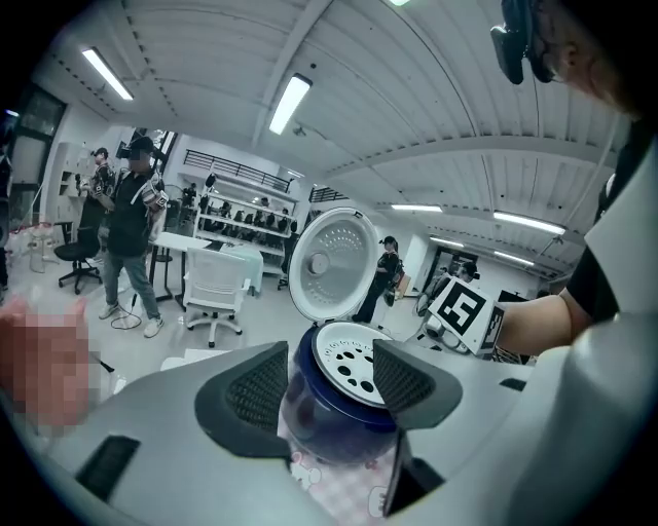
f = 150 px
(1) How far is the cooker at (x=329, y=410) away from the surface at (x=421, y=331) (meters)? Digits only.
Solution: 0.18
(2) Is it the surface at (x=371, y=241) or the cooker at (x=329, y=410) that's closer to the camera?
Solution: cooker at (x=329, y=410)
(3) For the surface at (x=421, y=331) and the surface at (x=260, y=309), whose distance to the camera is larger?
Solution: surface at (x=260, y=309)
